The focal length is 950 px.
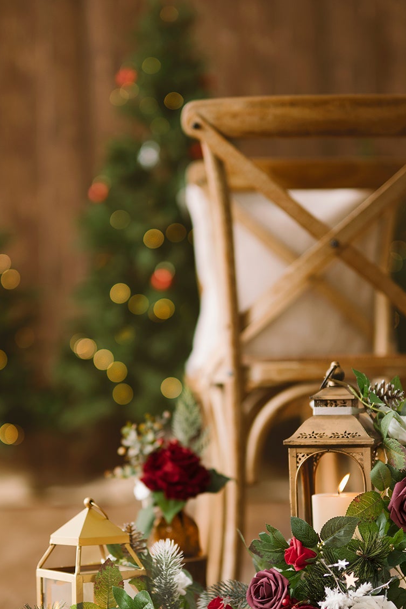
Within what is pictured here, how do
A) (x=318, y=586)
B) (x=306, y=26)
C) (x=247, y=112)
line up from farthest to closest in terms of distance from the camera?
(x=306, y=26)
(x=247, y=112)
(x=318, y=586)

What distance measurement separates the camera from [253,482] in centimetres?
167

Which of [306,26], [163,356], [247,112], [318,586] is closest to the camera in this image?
[318,586]

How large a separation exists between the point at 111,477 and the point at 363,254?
2.14ft

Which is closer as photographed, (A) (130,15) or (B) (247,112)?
(B) (247,112)

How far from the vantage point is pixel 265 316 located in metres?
1.68

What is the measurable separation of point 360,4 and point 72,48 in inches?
51.6

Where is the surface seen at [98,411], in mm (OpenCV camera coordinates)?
(-407, 417, 3669)

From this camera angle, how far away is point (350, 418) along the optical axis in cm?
129

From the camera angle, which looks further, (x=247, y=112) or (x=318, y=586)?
(x=247, y=112)

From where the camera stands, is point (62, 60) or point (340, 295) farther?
point (62, 60)

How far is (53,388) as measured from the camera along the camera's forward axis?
3886 millimetres

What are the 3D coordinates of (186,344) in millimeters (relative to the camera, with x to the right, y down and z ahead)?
(-65, 157, 3669)

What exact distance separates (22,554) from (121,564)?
51.2 inches

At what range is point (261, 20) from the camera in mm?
4352

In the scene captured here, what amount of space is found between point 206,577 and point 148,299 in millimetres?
2195

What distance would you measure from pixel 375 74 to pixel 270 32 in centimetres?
51

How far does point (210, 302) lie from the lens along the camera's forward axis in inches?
78.5

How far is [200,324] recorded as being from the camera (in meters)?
2.16

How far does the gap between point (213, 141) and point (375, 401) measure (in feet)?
1.91

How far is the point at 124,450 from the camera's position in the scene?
1710mm

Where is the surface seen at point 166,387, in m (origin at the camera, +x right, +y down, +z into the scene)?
(-0.14, 0.32, 3.67)

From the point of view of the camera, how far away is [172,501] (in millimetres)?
1506
